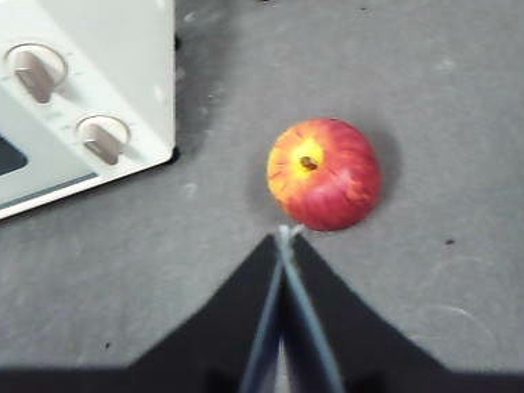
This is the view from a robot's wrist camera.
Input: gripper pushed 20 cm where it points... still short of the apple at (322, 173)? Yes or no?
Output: yes
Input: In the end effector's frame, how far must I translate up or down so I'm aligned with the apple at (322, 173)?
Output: down: 0.096 m
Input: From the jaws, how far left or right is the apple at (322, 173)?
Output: right: 0.024 m
